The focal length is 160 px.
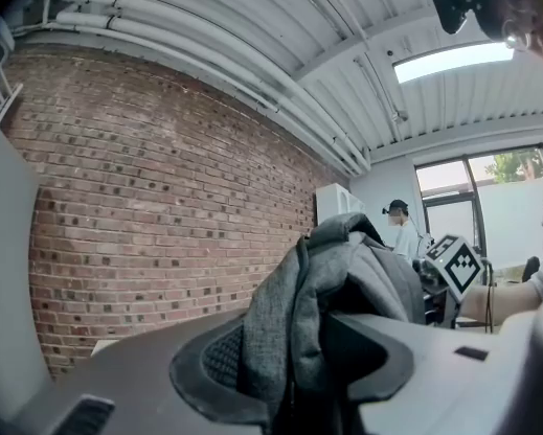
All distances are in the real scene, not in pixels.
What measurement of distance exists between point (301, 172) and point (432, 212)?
224.0 cm

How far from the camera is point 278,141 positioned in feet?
5.090

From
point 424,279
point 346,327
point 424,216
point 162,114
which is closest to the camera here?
point 346,327

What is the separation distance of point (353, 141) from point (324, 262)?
9.125 ft

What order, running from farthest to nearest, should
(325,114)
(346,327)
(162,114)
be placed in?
(325,114) → (162,114) → (346,327)

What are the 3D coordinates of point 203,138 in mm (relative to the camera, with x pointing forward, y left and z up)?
(1033, 482, 556)

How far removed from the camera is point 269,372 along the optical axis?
0.208 ft

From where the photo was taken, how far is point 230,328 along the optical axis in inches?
2.96

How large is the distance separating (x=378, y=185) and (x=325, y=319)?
2.882 metres

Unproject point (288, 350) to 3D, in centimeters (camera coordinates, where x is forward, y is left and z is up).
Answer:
(7.1, -0.8, -7.4)

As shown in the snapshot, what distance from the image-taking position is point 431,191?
180.3 cm

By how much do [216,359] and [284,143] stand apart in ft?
5.818

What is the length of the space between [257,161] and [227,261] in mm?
851

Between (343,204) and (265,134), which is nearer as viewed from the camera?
(265,134)

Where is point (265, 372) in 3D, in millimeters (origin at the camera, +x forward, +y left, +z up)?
(64, 6, -84)

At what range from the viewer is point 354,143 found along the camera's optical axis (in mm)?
2262

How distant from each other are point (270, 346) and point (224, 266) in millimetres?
1002

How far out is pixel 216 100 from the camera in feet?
3.714

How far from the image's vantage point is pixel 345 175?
2646 mm

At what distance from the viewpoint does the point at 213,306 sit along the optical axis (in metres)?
0.889

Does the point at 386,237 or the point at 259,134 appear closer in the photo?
the point at 259,134

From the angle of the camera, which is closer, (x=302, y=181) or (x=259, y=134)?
(x=259, y=134)

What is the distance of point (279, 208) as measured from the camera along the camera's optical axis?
1.409 m
